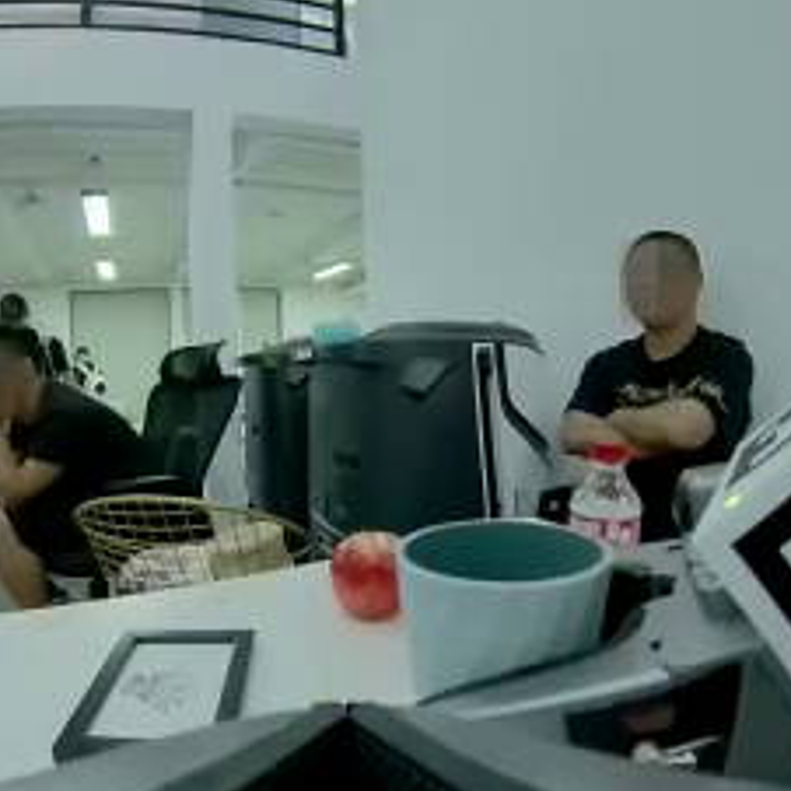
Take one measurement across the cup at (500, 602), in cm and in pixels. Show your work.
True size ≈ 7.0 cm
Edges: (405, 617), (609, 585)
Apparent size = sqrt((609 - 405)^2 + (617 - 585)^2) = 206 px
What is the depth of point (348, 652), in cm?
41.6
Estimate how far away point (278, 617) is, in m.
0.477
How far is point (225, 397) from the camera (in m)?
1.850
